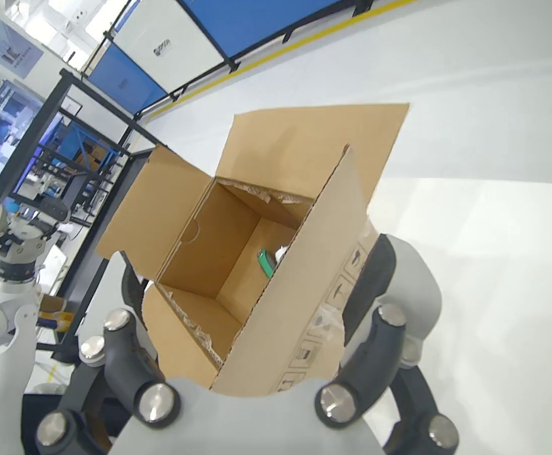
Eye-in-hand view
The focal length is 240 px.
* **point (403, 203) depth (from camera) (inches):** 15.6
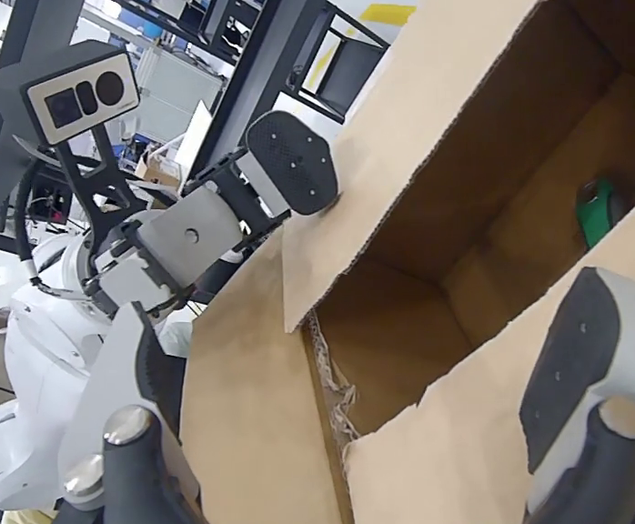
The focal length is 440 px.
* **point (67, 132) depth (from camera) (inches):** 9.7
